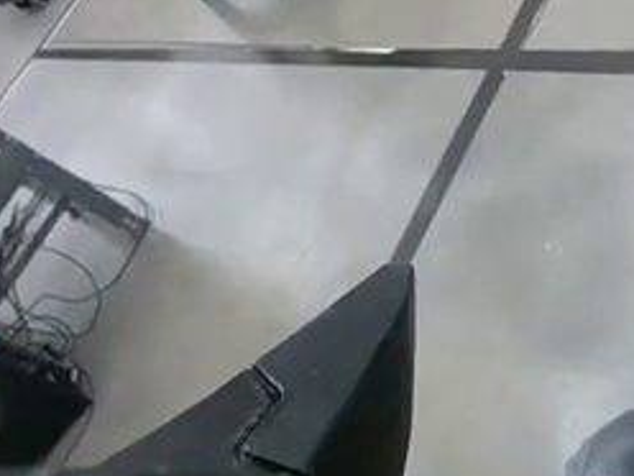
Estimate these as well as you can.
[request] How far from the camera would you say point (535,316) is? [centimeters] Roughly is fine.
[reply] 175 centimeters
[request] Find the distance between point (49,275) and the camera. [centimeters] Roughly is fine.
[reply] 329 centimeters
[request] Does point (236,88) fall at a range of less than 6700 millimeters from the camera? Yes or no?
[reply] yes
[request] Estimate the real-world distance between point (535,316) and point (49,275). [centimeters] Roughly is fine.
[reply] 210 centimeters
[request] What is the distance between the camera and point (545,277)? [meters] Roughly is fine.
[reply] 1.79 meters
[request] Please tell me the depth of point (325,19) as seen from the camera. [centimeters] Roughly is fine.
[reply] 309 centimeters
